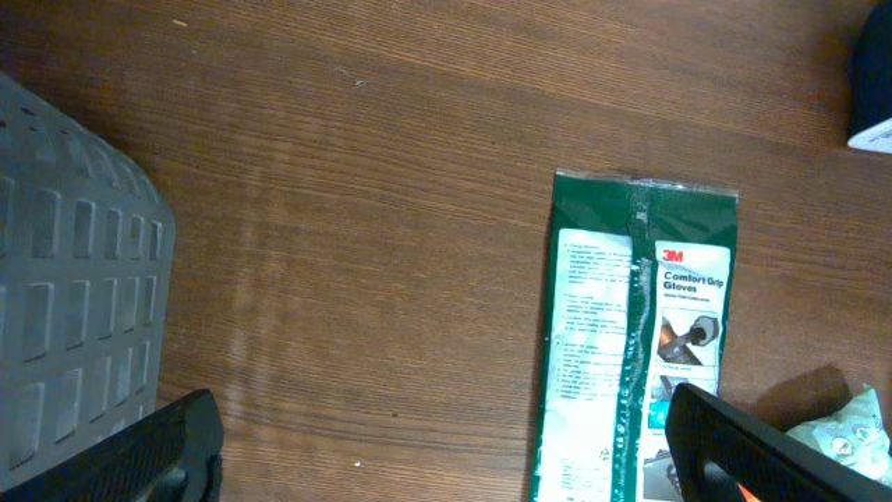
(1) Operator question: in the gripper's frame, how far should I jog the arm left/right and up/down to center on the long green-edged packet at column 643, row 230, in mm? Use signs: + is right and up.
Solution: [142, -58]
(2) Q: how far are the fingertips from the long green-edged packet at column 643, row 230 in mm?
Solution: 276
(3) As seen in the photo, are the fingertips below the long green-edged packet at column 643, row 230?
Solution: yes
